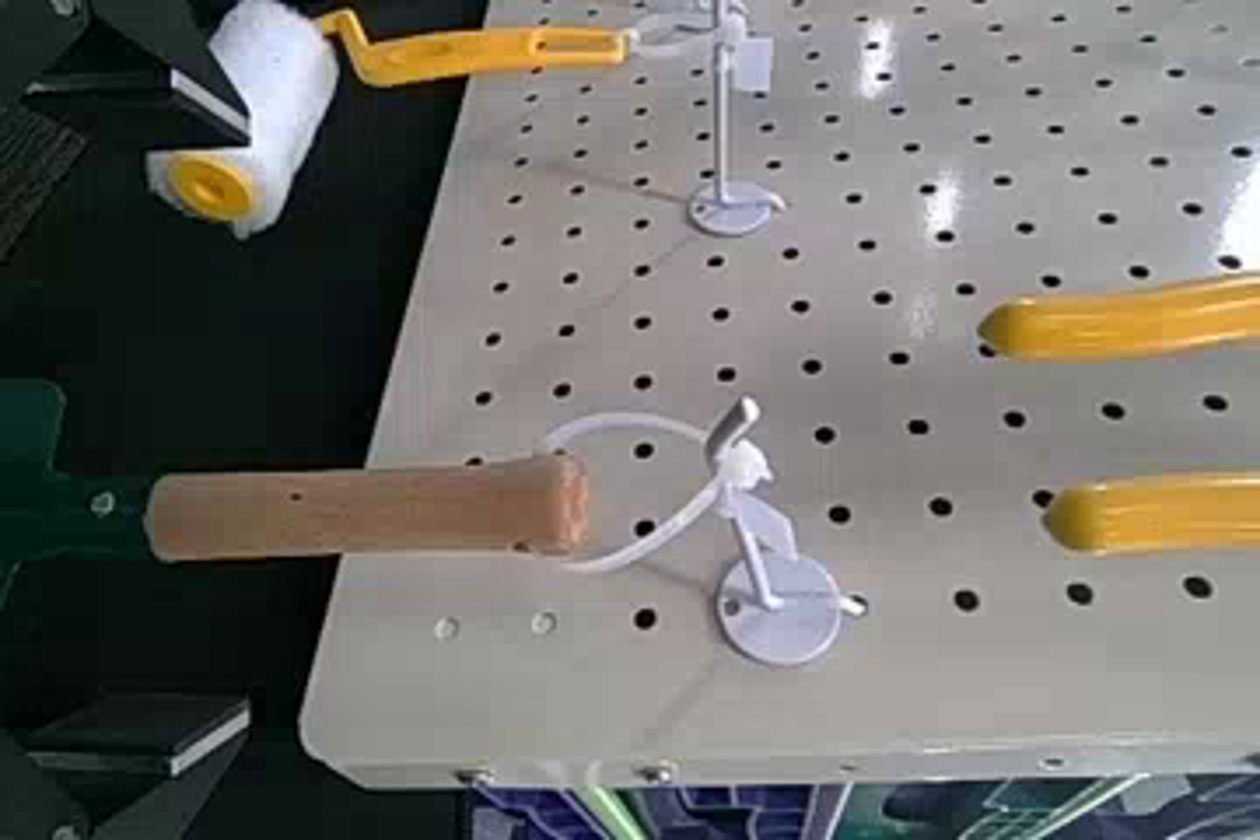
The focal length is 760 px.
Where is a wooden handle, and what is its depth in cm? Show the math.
Position in the image: (498, 505)
Opposite edges: (148, 512), (585, 503)
Size in the image = √((585 - 148)² + (512 - 503)²) = 437 px
True size ≈ 8.9 cm
Depth = focal length × true size / size in the image = 760 × 8.9 / 437 = 15.5 cm
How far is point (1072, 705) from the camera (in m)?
0.183
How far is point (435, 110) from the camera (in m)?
0.440
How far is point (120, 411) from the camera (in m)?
0.327
